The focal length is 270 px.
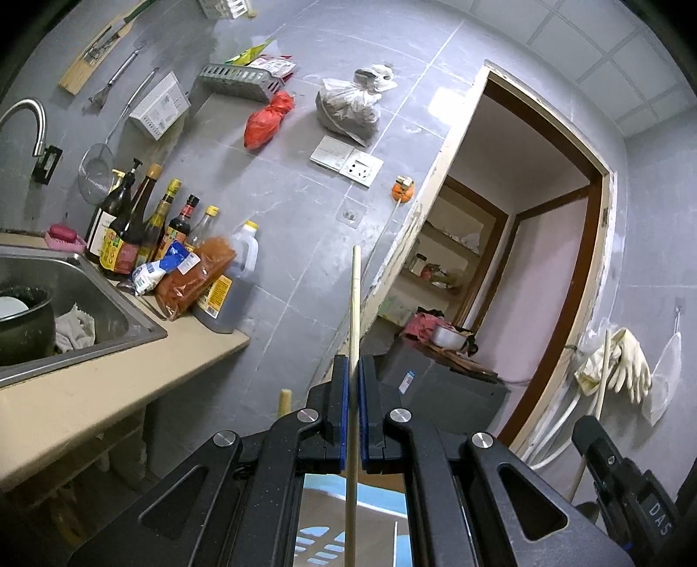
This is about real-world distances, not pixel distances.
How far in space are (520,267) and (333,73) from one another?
1.576m

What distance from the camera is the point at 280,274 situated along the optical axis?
2.089ft

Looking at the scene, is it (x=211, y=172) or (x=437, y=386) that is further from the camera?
(x=437, y=386)

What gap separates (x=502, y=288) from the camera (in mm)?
1667

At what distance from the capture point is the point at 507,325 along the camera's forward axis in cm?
141.7

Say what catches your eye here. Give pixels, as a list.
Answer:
- counter [87, 393]
- pale wooden chopstick [354, 305]
- steel sink [109, 314]

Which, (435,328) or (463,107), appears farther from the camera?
(435,328)

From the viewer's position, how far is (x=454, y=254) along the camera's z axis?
6.732 feet

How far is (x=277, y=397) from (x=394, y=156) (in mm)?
701

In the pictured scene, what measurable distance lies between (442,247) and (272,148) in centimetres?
170.9

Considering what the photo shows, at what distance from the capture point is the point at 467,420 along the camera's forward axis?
1.063m

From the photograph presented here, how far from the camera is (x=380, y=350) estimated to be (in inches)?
77.01

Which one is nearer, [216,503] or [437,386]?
[216,503]

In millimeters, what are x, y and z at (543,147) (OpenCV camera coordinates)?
(1243, -946, 1189)

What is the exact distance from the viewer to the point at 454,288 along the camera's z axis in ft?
6.614

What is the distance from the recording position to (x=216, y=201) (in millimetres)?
625

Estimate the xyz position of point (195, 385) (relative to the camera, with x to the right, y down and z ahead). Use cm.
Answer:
(-43.8, 25.7, 63.4)

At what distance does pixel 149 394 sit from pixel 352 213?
0.566m
